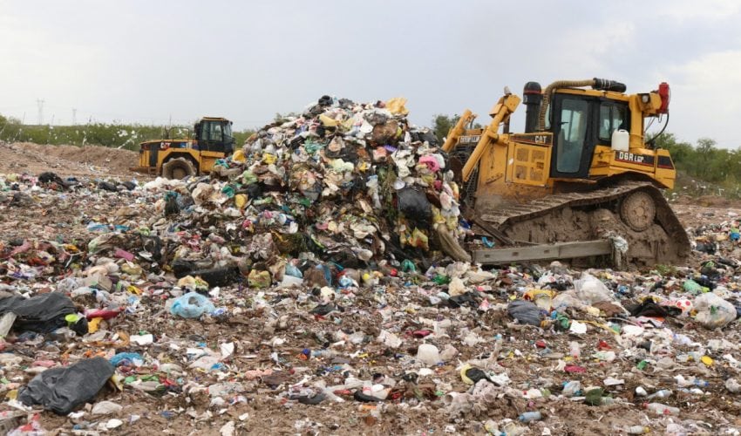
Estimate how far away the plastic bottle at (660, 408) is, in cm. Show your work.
Edges: (645, 406), (679, 412)
True size ≈ 19.7 cm
Size in pixels = √((679 − 645)² + (412 − 406)²) = 35 px
Focal length ≈ 670 px
Depth = focal length × true size ÷ size in pixels = 670 × 19.7 ÷ 35 = 377.1 cm
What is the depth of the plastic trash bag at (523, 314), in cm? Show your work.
Edges: (507, 306), (543, 318)
True size ≈ 31.8 cm
Size in pixels = √((543 − 507)² + (318 − 306)²) = 38 px
Depth = focal length × true size ÷ size in pixels = 670 × 31.8 ÷ 38 = 560.7 cm
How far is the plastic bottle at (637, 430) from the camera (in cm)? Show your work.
Edges: (624, 430), (648, 430)
True size ≈ 12.4 cm
Size in pixels = 648 − 624 = 24 px
Depth = focal length × true size ÷ size in pixels = 670 × 12.4 ÷ 24 = 346.2 cm
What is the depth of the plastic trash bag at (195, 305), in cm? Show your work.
Edges: (171, 313), (210, 299)
True size ≈ 32.1 cm
Size in pixels = √((210 − 171)² + (313 − 299)²) = 41 px
Depth = focal length × true size ÷ size in pixels = 670 × 32.1 ÷ 41 = 524.6 cm
